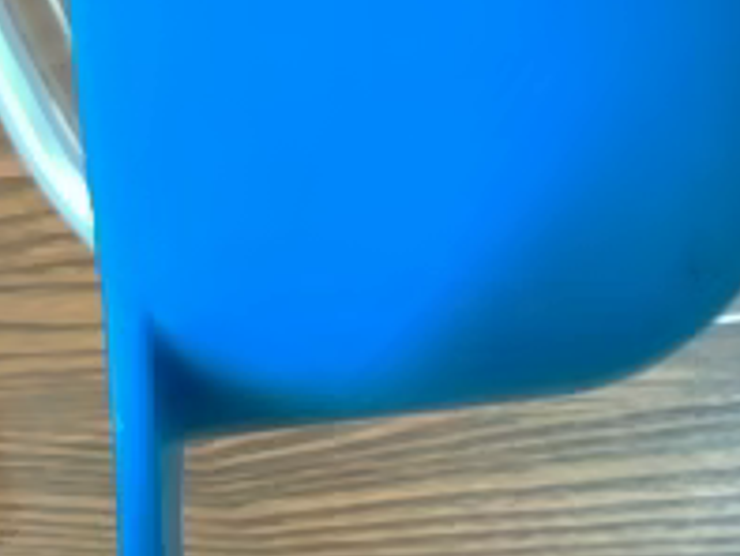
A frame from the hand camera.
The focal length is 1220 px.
Looking at this photo, is the spot at (231, 448) or the spot at (723, 411) farther from where the picture was taken?
Answer:
The spot at (231, 448).
distance from camera to the spot at (475, 422)?
Answer:
Approx. 23.5 cm.
camera to the spot at (95, 328) distance pls
Answer:
Approx. 26.9 cm.
How much is the distance from the spot at (475, 422) to the spot at (95, 328)?
Answer:
Approx. 8.9 cm.
What is the direct line distance between the spot at (723, 411) and the spot at (610, 403)?
Answer:
Approx. 1.9 cm.
What distance separates the spot at (584, 411) from the camera?
Answer:
Approx. 22.4 cm.
How far is the spot at (610, 403) from me, looking through this camera?
Answer:
Approx. 22.1 cm.
